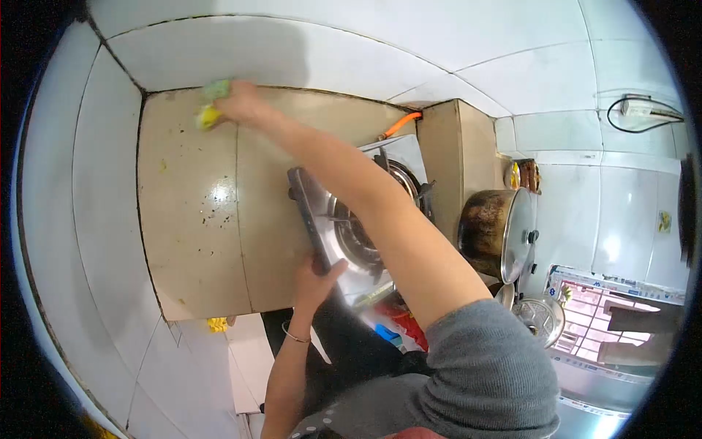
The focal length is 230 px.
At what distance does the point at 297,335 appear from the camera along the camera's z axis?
36.3cm

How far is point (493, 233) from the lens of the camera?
40.1cm

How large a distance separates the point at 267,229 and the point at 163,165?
0.880 ft

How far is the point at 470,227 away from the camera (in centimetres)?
45.6

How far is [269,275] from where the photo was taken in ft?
1.474

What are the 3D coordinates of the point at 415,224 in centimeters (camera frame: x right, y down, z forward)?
(6.2, 1.4, 21.9)

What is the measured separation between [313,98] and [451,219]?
16.97 inches

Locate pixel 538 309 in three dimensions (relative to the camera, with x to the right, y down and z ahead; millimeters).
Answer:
(716, 383, 590)

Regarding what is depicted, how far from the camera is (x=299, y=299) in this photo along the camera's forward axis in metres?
0.385

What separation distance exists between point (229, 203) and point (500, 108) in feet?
2.510

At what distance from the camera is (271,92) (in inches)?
16.55

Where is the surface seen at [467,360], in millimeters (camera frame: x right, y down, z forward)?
(85, 112, 125)

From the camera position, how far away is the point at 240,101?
28.5 centimetres

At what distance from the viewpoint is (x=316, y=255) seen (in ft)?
1.368

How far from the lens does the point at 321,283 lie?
39.7 centimetres
